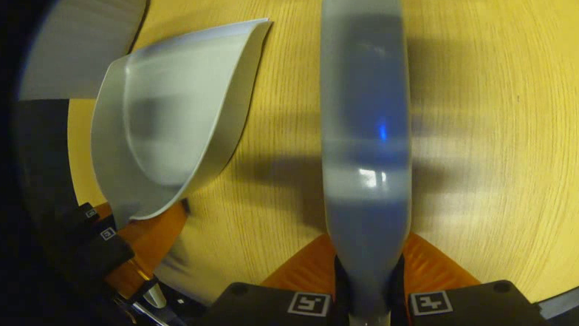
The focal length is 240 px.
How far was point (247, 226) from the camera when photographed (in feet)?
0.61

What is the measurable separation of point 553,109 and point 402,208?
0.15 metres

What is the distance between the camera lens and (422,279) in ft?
0.26

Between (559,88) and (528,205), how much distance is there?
0.357 feet

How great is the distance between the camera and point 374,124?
82 mm

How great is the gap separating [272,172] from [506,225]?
18.0cm

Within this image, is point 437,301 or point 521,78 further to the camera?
point 521,78

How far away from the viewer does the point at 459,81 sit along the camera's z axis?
0.355 ft

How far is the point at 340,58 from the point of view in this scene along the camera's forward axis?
8.3cm

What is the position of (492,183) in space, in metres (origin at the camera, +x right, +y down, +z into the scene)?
(0.129, 0.020, 0.113)

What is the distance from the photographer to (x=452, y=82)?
0.362 feet

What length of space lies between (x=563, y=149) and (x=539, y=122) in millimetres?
38

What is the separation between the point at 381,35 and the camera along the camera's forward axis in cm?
7.6

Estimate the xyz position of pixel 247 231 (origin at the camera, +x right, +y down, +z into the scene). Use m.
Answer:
(-0.037, 0.064, 0.188)

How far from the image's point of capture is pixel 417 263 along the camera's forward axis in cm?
9.0

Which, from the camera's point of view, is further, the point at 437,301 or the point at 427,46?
the point at 427,46

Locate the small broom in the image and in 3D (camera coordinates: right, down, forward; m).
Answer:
(365, 119), at (0.028, -0.018, 0.083)
